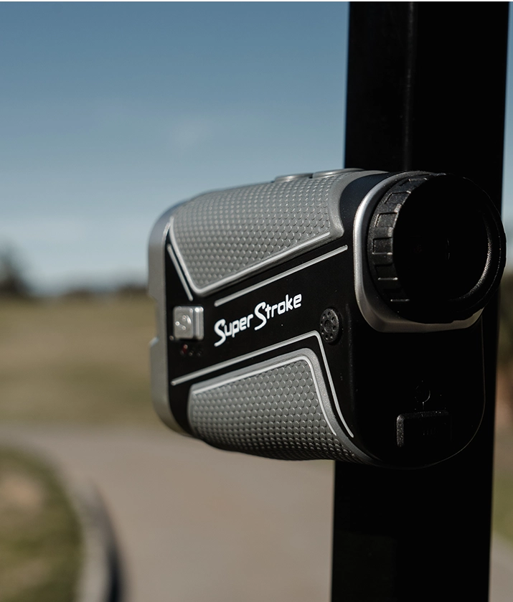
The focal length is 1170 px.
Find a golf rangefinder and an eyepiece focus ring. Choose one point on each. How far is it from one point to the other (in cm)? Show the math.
Golf rangefinder: pixel (327, 316), depth ≈ 29.4 cm
Eyepiece focus ring: pixel (435, 248), depth ≈ 29.0 cm
Difference across the image ≈ 3.1 cm
Depth difference = 29.4 - 29.0 = 0.4 cm
Straight-line distance = sqrt(difference across the image^2 + depth difference^2) = sqrt(3.1^2 + 0.4^2) = 3.1 cm
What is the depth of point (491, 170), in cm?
32.6
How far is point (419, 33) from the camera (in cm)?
31.3
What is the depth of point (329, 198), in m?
0.296
